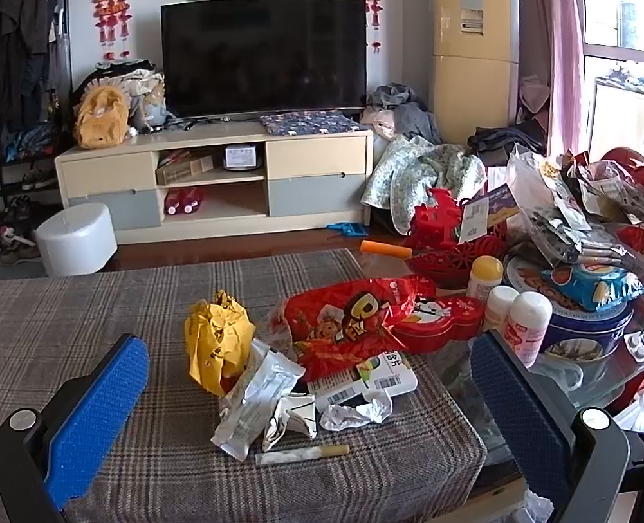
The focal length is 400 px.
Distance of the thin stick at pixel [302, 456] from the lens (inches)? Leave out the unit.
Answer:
15.3
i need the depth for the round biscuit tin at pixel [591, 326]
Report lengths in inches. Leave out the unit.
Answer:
18.5
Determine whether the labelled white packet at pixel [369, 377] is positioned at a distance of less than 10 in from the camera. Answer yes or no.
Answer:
no
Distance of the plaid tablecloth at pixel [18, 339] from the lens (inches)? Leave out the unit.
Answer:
20.4
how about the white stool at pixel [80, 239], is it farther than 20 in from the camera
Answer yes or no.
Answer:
yes
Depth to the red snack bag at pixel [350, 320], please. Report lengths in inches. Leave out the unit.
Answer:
19.1
